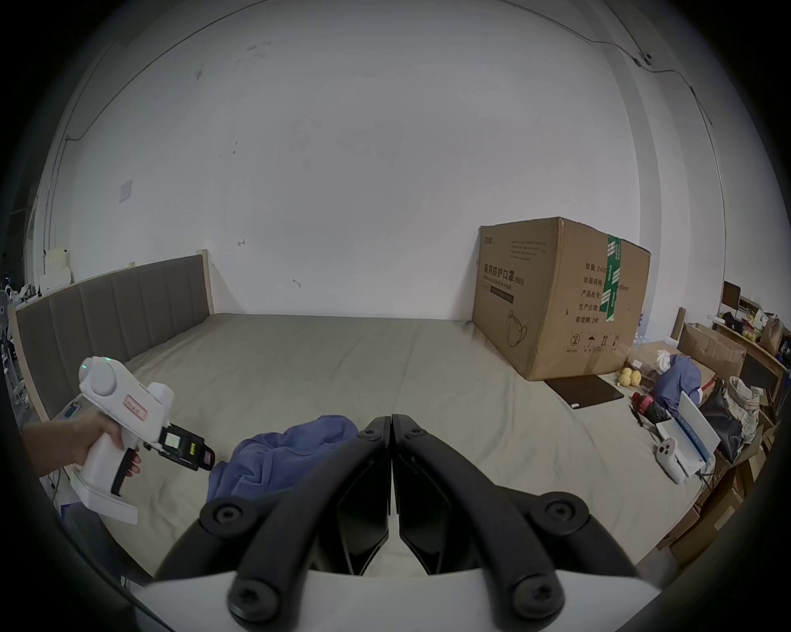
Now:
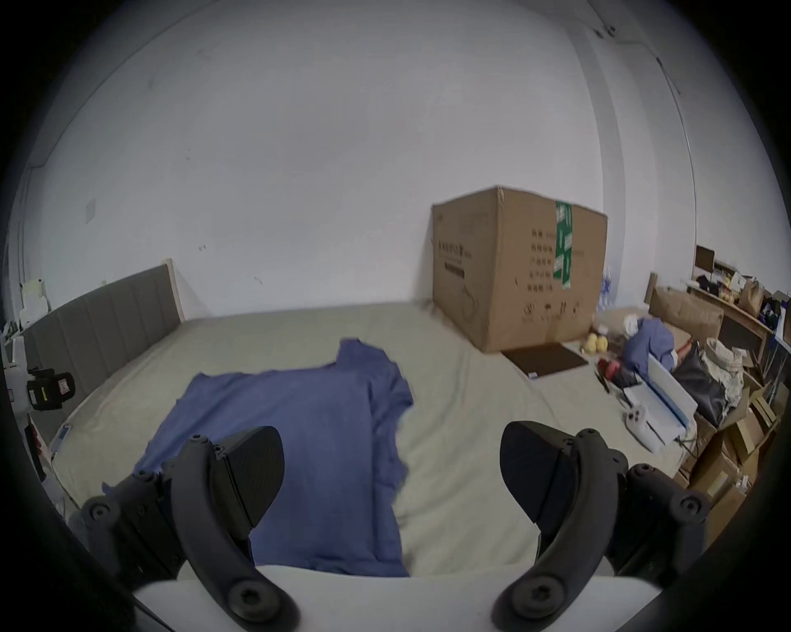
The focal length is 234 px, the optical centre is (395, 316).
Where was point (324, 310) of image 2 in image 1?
[365, 320]
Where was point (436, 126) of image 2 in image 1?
[489, 146]
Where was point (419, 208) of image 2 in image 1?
[467, 230]
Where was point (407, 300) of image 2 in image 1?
[446, 319]
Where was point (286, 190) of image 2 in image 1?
[336, 195]
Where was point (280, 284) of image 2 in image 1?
[321, 290]
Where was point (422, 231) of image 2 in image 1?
[468, 250]
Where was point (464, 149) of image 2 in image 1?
[514, 172]
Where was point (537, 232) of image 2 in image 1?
[590, 265]
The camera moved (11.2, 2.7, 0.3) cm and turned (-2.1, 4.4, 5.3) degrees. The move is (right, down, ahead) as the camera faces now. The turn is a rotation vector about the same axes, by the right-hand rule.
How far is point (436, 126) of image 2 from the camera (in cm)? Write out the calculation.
Match in image 1: (489, 146)
Lens distortion: too large to triangulate
Estimated depth ~ 90.8 cm
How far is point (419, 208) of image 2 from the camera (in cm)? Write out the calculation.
Match in image 1: (467, 230)
Lens distortion: too large to triangulate
Estimated depth ~ 107.2 cm
